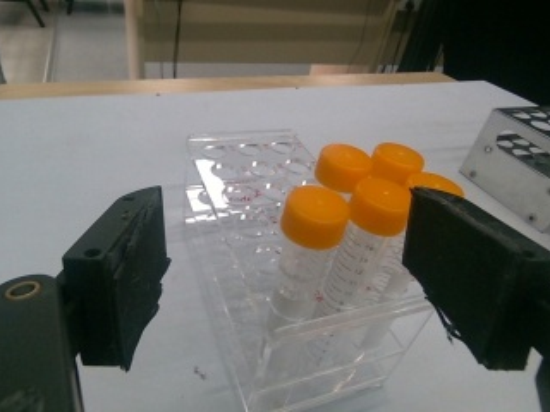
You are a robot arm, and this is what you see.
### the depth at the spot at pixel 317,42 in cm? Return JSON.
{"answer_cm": 171.0}

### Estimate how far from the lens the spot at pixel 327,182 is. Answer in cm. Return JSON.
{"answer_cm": 14.7}

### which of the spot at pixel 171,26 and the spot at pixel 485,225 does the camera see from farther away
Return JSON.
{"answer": "spot at pixel 171,26"}

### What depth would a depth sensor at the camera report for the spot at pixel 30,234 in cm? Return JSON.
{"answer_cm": 24.7}

